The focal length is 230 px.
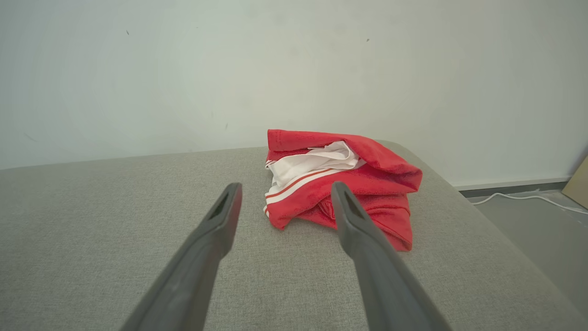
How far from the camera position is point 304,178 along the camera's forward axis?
0.280m

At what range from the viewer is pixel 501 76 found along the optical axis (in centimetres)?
61.8

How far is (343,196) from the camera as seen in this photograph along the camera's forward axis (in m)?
0.095

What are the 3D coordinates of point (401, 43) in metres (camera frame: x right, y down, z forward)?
(0.271, -0.300, 0.556)

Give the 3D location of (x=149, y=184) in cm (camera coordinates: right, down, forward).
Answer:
(-23.8, 3.4, 37.1)

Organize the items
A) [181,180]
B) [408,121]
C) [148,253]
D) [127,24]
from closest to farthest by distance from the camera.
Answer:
1. [148,253]
2. [181,180]
3. [127,24]
4. [408,121]

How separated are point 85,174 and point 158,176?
164 mm

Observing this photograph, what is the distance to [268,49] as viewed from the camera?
539 millimetres

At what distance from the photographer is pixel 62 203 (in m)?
0.342

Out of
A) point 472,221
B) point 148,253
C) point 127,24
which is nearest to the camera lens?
point 148,253

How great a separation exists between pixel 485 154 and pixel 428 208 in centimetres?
63.5

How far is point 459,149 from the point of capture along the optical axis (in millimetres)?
734

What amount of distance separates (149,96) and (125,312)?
20.45 inches

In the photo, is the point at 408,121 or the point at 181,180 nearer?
the point at 181,180

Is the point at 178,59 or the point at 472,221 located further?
the point at 178,59

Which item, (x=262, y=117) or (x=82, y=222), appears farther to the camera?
(x=262, y=117)

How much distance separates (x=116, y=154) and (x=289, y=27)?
1.929 ft

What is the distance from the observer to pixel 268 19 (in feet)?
1.665

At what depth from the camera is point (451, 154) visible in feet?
2.428

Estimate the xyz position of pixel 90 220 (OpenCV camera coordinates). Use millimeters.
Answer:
(-280, 78, 304)

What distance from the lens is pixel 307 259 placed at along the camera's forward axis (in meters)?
0.251

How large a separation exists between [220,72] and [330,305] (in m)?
0.540

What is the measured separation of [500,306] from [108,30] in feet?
2.656
